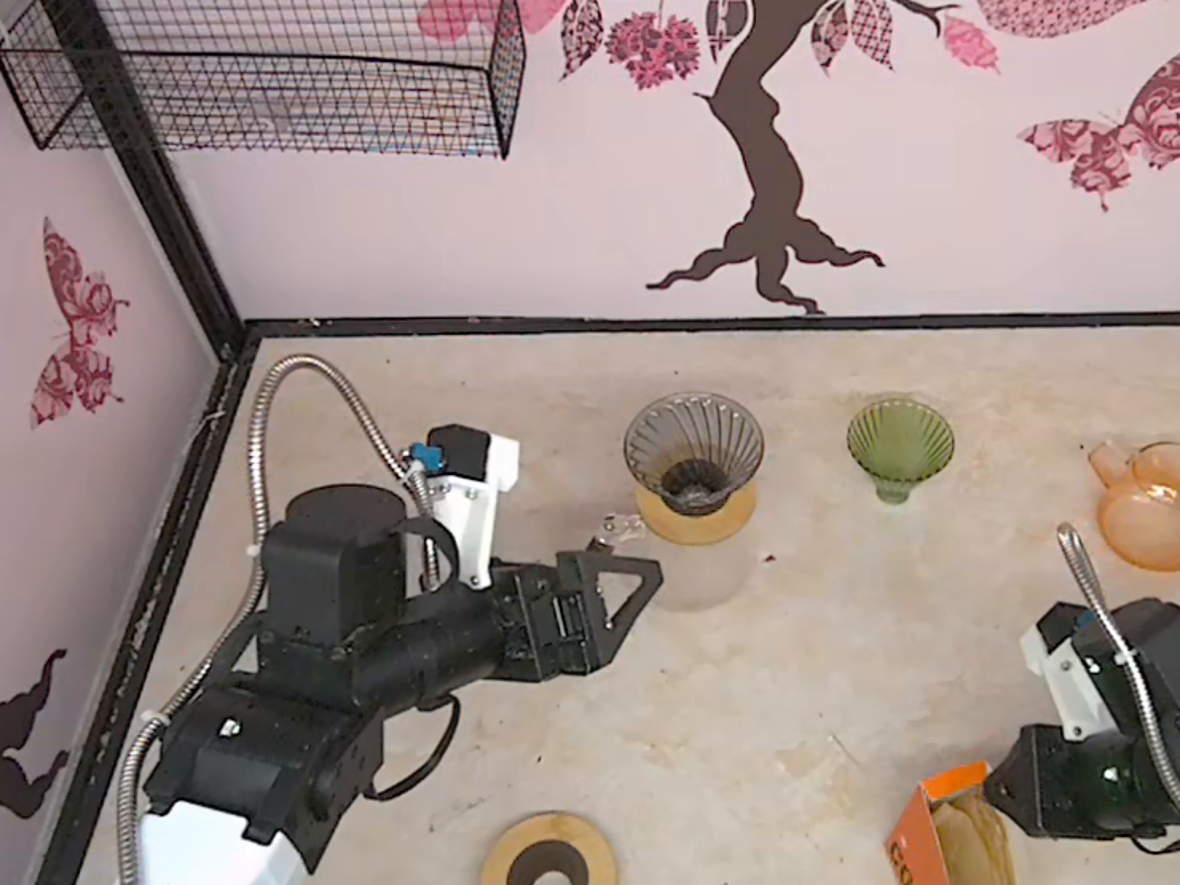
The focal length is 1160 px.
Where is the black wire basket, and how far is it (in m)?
(401, 31), 0.962 m
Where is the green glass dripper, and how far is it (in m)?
(900, 440), 1.075 m
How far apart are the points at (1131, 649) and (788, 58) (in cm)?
65.0
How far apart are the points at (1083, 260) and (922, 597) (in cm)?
44.2
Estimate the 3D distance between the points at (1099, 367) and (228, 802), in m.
0.961
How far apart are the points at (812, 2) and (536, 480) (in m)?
0.503
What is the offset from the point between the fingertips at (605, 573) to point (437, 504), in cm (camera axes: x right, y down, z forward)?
-8.4, -4.9, -8.6
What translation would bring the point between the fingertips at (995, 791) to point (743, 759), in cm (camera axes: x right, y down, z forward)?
-17.5, 1.3, 12.3
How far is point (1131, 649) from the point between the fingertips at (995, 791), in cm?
23.3
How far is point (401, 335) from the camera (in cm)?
124.5
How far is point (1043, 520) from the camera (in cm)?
108.3
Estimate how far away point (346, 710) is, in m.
0.553
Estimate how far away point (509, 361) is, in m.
1.212
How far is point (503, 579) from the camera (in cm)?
63.3
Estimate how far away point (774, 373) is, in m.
1.200
